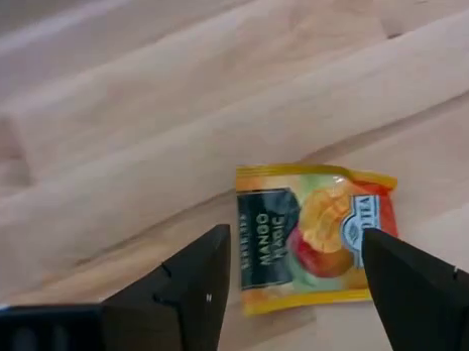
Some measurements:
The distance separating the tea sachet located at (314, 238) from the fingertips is 4 centimetres.
